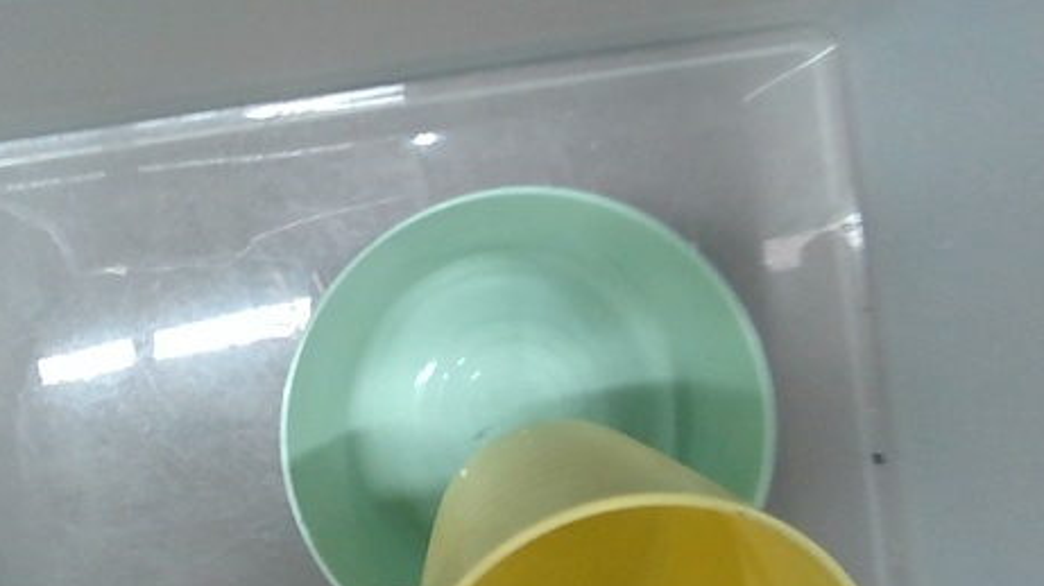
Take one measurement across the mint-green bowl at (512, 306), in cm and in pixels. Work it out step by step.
Real size ≈ 12.3 cm
Edge pixels: (282, 436), (747, 314)
Size in the image = √((747 − 282)² + (436 − 314)²) = 481 px
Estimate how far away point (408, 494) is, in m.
0.258
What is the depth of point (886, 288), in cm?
25.1
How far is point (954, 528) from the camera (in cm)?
23.8
